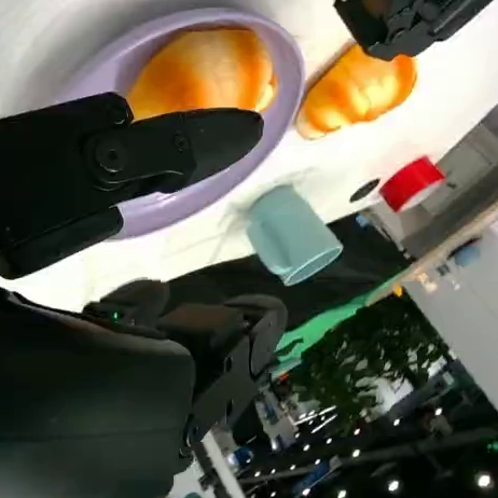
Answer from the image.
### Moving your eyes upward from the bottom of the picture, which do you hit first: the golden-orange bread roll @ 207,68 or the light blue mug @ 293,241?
The light blue mug.

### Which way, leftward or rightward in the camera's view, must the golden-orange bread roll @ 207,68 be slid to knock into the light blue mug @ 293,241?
Rightward.

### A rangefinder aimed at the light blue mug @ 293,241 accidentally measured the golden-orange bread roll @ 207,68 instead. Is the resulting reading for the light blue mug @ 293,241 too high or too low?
Too low.

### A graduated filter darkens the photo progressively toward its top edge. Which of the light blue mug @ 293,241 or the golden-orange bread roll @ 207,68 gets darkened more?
The golden-orange bread roll.

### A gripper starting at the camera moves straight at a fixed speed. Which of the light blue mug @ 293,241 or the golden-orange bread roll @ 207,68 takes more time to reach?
The light blue mug.

